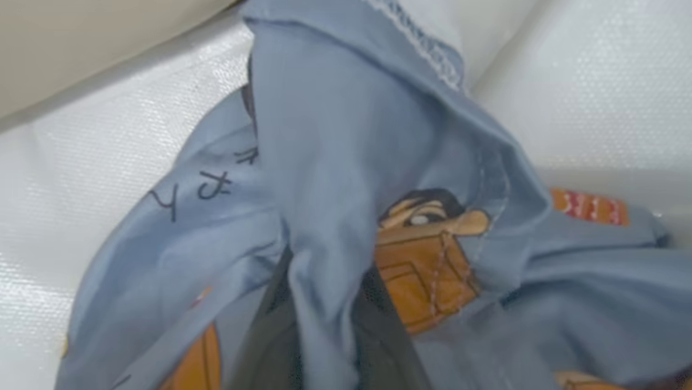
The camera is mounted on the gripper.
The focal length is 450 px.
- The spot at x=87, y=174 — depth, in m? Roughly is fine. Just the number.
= 0.15
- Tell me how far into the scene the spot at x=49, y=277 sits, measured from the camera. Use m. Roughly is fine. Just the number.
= 0.15
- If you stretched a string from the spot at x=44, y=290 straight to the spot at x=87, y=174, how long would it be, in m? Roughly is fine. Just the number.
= 0.04
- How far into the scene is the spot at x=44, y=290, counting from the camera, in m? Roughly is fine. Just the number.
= 0.15
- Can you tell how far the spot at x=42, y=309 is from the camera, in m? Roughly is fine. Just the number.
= 0.15
